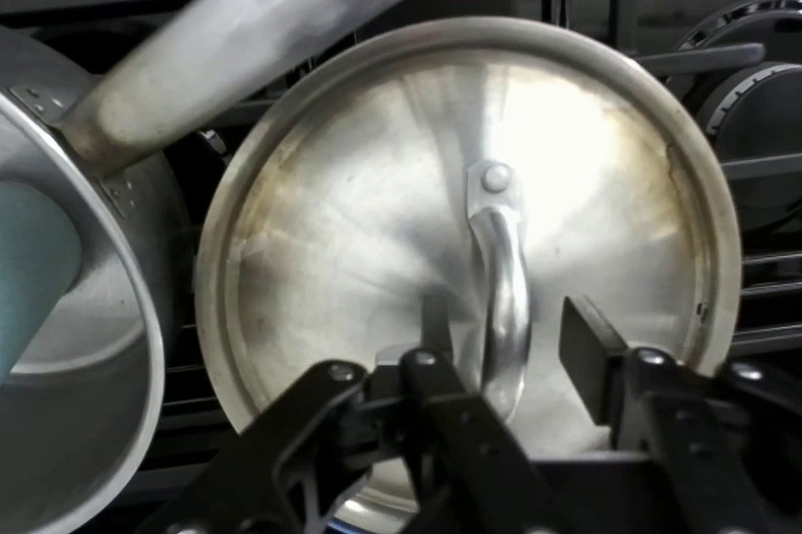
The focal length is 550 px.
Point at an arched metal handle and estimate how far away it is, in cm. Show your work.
Location: (491, 178)
Endpoints: (491, 162), (510, 415)
Size in pixels = sqrt((510 - 491)**2 + (415 - 162)**2) = 254 px
True size ~ 7.8 cm
Depth = focal length * true size / size in pixels = 550 * 7.8 / 254 = 16.9 cm
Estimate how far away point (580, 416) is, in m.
0.207
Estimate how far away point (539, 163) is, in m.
0.182
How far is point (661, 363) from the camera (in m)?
0.123
